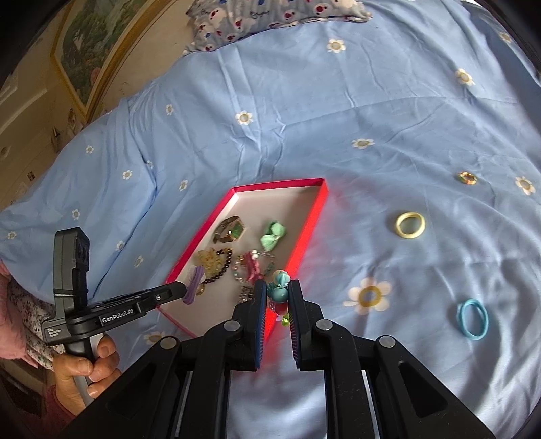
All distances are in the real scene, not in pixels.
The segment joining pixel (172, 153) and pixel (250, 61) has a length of 43.7 cm.
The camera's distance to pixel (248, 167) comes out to 53.0 cm.
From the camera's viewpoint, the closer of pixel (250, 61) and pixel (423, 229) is pixel (423, 229).
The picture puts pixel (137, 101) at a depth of 69.1 cm.
